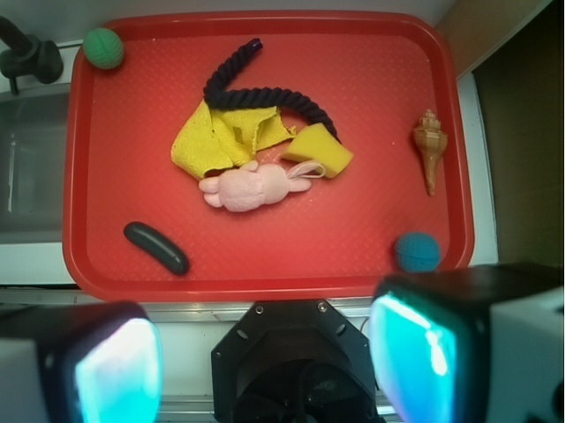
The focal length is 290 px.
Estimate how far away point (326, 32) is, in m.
0.309
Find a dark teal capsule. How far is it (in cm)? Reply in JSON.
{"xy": [157, 248], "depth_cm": 27.2}
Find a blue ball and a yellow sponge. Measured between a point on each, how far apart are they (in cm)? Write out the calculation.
Blue ball: at (416, 251), depth ≈ 25.9 cm
Yellow sponge: at (319, 150), depth ≈ 26.7 cm
Offset in the image plane ≈ 12.7 cm
Depth offset = 26.7 - 25.9 = 0.8 cm
Total distance = √(offset in the image plane² + depth offset²) = √(12.7² + 0.8²) = 12.7 cm
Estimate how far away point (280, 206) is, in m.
0.294
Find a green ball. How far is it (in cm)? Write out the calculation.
Position in the image: (103, 48)
Edge pixels: (103, 27), (103, 69)
Apparent size = 69 - 27 = 42 px
Physical size ≈ 4.1 cm
Depth = focal length · physical size / apparent size = 290 · 4.1 / 42 = 28.3 cm
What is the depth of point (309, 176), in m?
0.275
